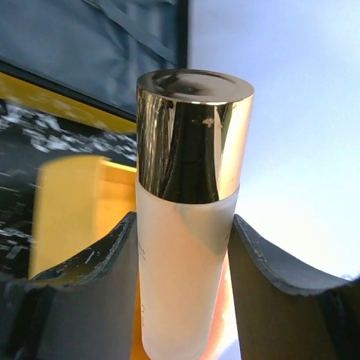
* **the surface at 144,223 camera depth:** 12.4 centimetres.
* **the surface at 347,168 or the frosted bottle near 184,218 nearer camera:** The frosted bottle near 184,218.
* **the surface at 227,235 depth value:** 13.0 centimetres.
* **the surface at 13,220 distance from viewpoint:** 35.7 centimetres.
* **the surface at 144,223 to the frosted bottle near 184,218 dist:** 2.1 centimetres.
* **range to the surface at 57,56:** 39.1 centimetres.
